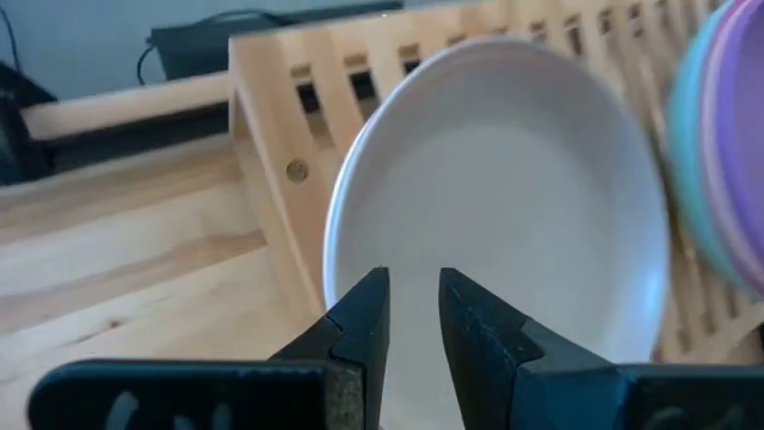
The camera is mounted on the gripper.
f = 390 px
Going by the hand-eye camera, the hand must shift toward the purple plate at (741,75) up.
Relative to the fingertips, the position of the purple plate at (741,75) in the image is higher.
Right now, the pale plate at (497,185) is 93 mm from the gripper tips.
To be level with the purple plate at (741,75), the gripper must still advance 119 mm.
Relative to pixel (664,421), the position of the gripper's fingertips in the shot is higher.
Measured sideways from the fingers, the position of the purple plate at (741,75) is 177 mm to the right.
